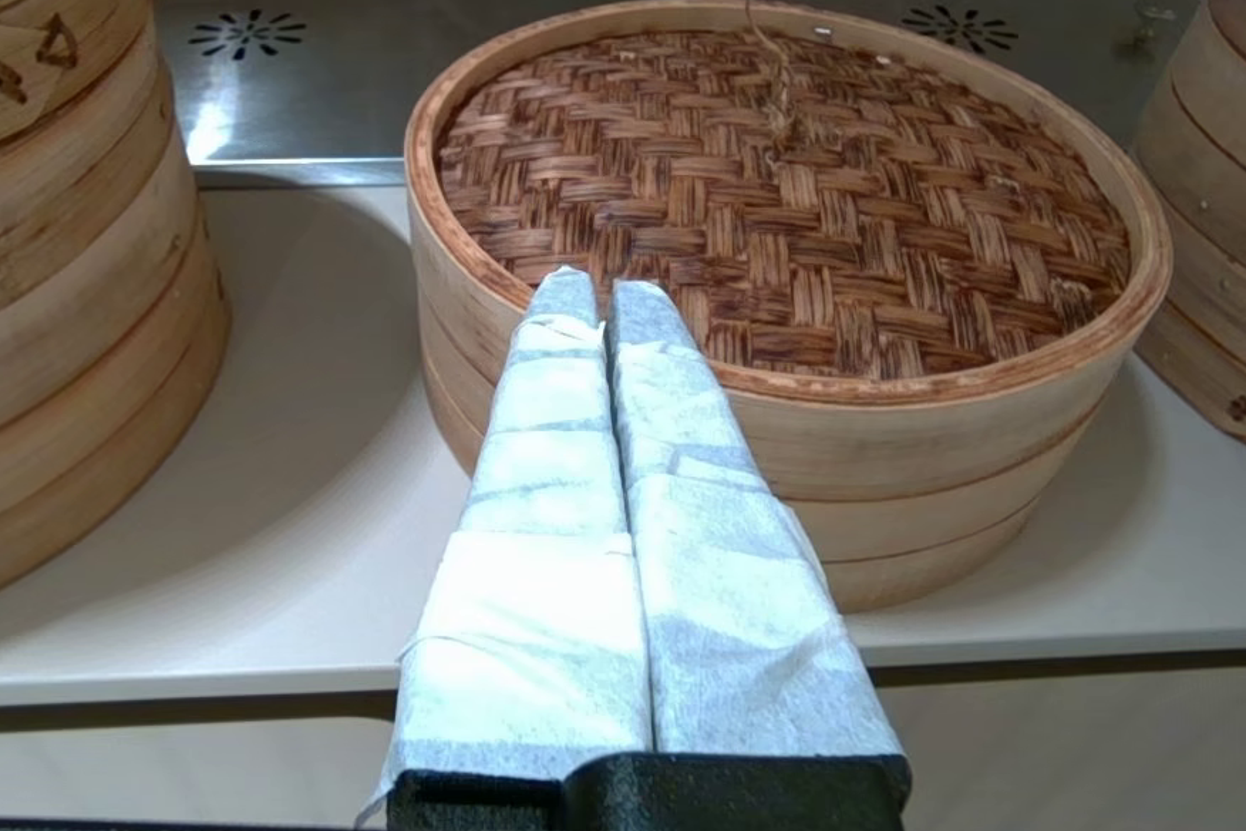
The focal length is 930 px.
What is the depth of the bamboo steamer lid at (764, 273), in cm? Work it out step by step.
True size ~ 25.8 cm
Edge pixels: (410, 134), (1095, 404)
Size in pixels = sqrt((1095 - 410)**2 + (404 - 134)**2) = 736 px
Depth = focal length * true size / size in pixels = 930 * 25.8 / 736 = 32.6 cm
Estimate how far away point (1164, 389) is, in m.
0.415
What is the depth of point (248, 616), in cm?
33.9
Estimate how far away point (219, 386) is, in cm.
42.7
